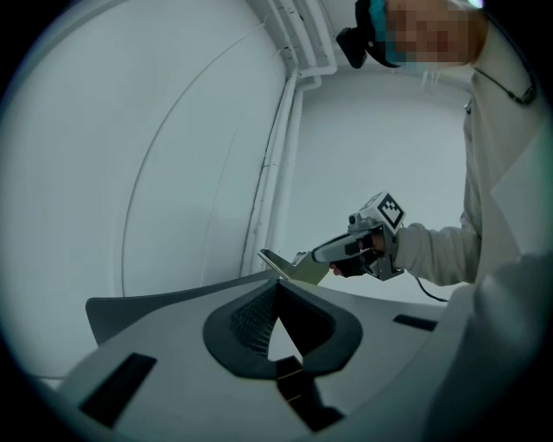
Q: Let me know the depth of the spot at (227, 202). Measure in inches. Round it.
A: About 21 inches.
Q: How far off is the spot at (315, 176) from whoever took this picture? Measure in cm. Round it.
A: About 101 centimeters.
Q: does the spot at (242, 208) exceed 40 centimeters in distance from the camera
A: Yes.
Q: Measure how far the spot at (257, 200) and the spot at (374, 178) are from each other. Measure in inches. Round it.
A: About 35 inches.
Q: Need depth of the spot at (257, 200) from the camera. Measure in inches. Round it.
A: About 27 inches.
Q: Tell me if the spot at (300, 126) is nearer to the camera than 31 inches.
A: No.
